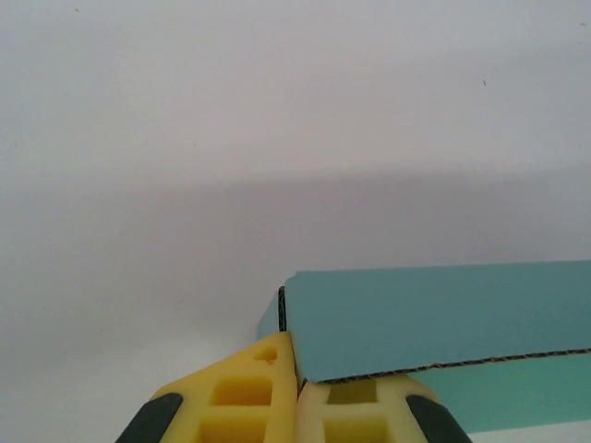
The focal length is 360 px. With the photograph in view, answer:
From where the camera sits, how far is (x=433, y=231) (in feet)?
0.69

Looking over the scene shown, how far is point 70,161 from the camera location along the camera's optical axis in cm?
19.2

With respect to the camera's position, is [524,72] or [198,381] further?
[524,72]

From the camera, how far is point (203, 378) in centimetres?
6.8

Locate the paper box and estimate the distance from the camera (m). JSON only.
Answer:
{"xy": [434, 318], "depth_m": 0.082}

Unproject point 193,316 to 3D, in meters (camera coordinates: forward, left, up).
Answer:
(0.179, 0.049, -0.047)

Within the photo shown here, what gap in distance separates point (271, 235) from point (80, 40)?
16.4 centimetres

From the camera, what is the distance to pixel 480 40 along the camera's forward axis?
25.6cm

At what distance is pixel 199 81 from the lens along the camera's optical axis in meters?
0.22

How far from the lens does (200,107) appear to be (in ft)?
0.69

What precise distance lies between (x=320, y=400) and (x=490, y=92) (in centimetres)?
25.2

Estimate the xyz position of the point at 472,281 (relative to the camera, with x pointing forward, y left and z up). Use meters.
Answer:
(0.097, -0.048, -0.016)

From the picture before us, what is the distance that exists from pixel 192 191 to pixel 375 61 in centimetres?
14.7

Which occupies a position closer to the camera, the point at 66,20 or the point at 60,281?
the point at 60,281

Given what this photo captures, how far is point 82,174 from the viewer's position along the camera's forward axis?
0.19m

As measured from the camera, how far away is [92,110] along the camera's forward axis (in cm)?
20.2

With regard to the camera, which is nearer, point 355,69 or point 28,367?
point 28,367

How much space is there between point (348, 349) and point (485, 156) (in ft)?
0.67
